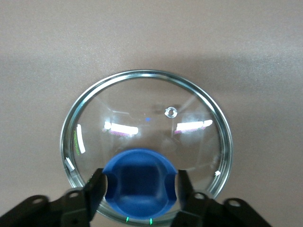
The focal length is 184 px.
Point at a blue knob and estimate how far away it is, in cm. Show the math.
Pixel: (139, 188)
Endpoints: (107, 183), (174, 183)
Size in pixels = 174 − 107 = 67 px
True size ≈ 5.0 cm
Depth = focal length × true size ÷ size in pixels = 184 × 5.0 ÷ 67 = 13.7 cm
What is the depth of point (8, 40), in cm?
17.0
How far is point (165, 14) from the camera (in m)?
0.161
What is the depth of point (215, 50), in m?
0.167
